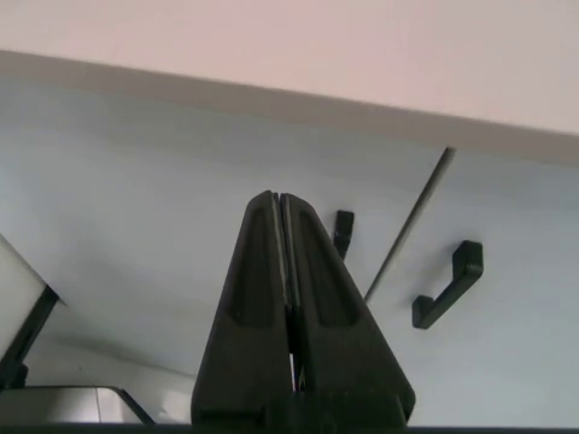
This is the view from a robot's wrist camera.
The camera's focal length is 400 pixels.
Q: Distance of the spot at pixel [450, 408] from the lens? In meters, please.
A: 0.602m
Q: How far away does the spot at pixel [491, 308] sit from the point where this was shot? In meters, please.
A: 0.345m
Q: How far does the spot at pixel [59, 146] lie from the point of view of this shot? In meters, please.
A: 0.250m
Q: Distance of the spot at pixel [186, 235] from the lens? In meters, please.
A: 0.324m
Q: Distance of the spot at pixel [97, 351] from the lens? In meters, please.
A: 0.779m
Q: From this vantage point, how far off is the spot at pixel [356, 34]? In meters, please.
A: 0.192m
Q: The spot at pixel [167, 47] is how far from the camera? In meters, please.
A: 0.173m
